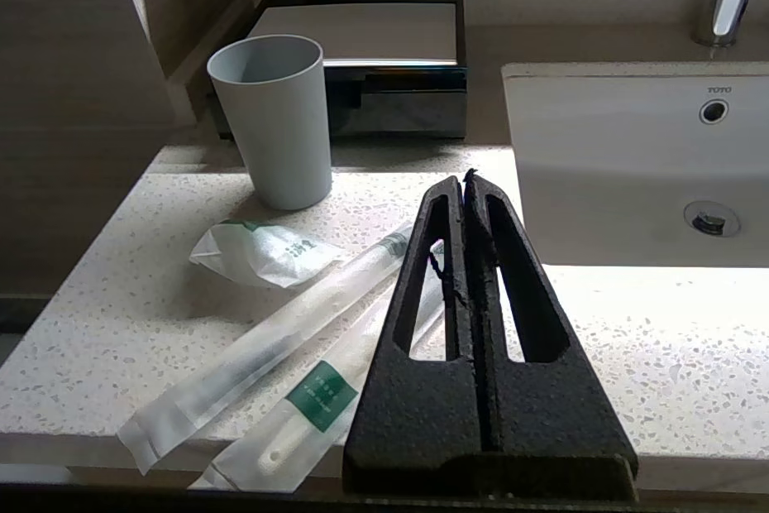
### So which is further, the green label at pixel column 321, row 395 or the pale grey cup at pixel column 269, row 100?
Seen from the camera, of the green label at pixel column 321, row 395 and the pale grey cup at pixel column 269, row 100 the further one is the pale grey cup.

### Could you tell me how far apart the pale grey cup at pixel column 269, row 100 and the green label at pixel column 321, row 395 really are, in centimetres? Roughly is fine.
The real-world distance between the pale grey cup at pixel column 269, row 100 and the green label at pixel column 321, row 395 is approximately 18 cm.

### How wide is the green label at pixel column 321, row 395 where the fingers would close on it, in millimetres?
The real width of the green label at pixel column 321, row 395 is roughly 27 mm.

